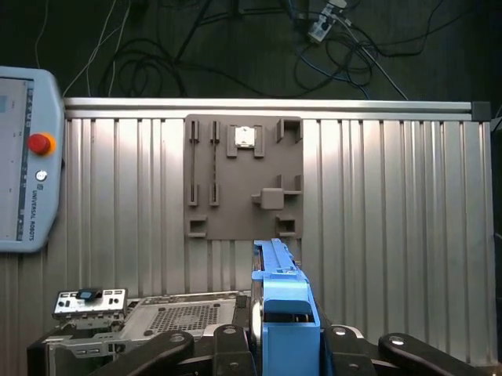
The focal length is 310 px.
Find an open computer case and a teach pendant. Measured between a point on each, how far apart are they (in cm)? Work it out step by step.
Open computer case: pixel (169, 317), depth ≈ 42.9 cm
Teach pendant: pixel (23, 157), depth ≈ 49.1 cm
Offset in the image plane ≈ 34.0 cm
Depth offset = 49.1 - 42.9 = 6.2 cm
Straight-line distance = √(offset in the image plane² + depth offset²) = √(34.0² + 6.2²) = 34.6 cm
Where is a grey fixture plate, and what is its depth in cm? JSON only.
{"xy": [244, 176], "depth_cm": 54.1}
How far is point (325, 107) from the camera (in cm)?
56.5
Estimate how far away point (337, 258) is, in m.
0.557
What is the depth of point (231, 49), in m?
1.386
